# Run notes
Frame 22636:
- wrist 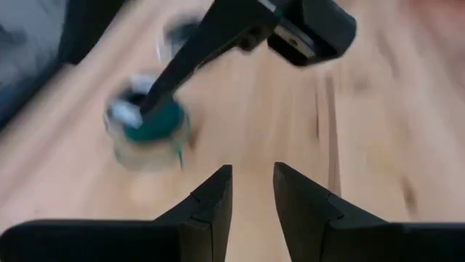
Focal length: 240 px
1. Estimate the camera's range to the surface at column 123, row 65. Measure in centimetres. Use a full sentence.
The camera sees the surface at column 123, row 65 at a depth of 32.5 cm.
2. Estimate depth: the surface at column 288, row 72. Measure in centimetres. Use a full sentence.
Seen from the camera, the surface at column 288, row 72 lies at a depth of 28.1 cm.
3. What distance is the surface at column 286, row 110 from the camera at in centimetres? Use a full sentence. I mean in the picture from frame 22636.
The surface at column 286, row 110 is at a depth of 24.6 cm.
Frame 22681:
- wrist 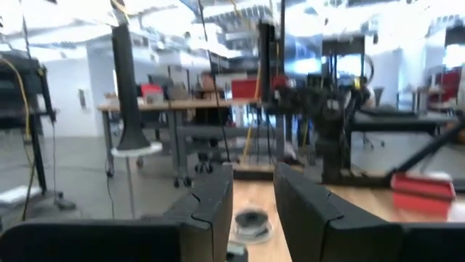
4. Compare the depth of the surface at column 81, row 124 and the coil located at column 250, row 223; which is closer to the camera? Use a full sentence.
Looking at the surface at column 81, row 124 and the coil located at column 250, row 223, the camera sits closer to the coil located at column 250, row 223.
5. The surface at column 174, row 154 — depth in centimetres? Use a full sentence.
In this image, the depth of the surface at column 174, row 154 is roughly 286.0 cm.
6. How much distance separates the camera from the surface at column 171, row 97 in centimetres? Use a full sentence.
The surface at column 171, row 97 sits 292.5 cm from the camera.
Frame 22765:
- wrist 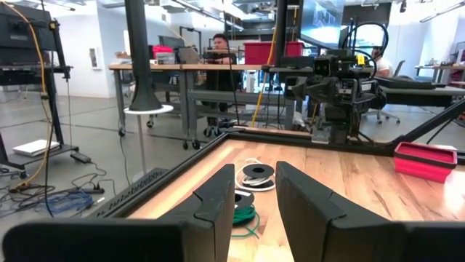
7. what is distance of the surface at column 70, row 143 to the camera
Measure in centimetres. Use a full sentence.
Looking through the camera, the surface at column 70, row 143 is about 285.1 cm away.
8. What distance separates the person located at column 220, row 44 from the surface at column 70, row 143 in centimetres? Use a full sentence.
The surface at column 70, row 143 lies at a distance from the person located at column 220, row 44 of about 229.5 cm.
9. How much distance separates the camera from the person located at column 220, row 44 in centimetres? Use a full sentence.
The person located at column 220, row 44 lies at roughly 324.5 cm from the camera.
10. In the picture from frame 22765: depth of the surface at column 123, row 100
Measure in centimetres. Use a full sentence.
Seen from the camera, the surface at column 123, row 100 lies at a depth of 341.4 cm.
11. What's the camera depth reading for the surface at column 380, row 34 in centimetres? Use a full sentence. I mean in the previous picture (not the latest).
The depth of the surface at column 380, row 34 is 461.0 cm.
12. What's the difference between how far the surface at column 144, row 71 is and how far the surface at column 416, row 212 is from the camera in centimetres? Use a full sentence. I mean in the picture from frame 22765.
The front-to-back separation from the surface at column 416, row 212 back to the surface at column 144, row 71 is 142.2 cm.
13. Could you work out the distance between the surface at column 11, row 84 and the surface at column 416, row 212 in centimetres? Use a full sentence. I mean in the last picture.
The Euclidean distance from the surface at column 11, row 84 to the surface at column 416, row 212 measures 287.3 cm.
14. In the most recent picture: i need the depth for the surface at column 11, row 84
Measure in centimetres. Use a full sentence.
From where the picture was taken, the surface at column 11, row 84 is about 205.3 cm away.
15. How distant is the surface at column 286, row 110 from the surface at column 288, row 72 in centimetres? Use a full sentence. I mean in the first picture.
The 3D distance between the surface at column 288, row 72 and the surface at column 286, row 110 comes to 6.1 cm.
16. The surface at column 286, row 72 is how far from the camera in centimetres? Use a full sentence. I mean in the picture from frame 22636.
The surface at column 286, row 72 has a depth from the camera of 28.1 cm.
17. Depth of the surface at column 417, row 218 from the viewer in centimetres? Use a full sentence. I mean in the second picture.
The surface at column 417, row 218 is at a depth of 50.0 cm.
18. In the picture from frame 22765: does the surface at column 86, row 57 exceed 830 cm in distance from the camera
No
